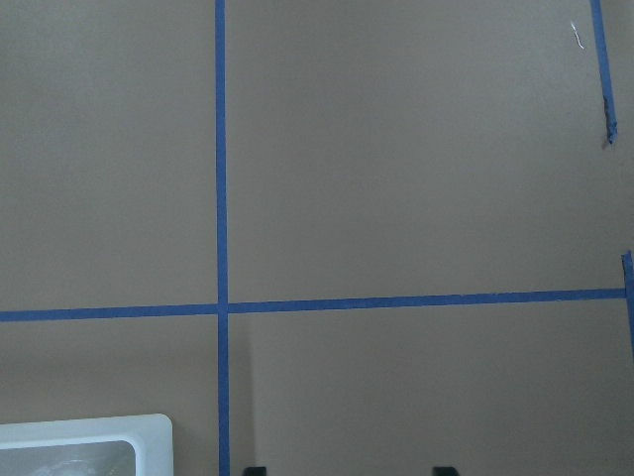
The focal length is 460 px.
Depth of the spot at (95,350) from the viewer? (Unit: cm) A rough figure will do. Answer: 45 centimeters
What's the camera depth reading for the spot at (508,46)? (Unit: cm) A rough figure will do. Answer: 48 centimeters
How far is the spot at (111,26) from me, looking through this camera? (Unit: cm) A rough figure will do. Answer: 49 centimeters
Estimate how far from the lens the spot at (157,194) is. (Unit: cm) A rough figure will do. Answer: 46 centimeters
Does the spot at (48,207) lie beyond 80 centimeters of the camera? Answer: no
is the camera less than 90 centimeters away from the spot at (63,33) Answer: yes
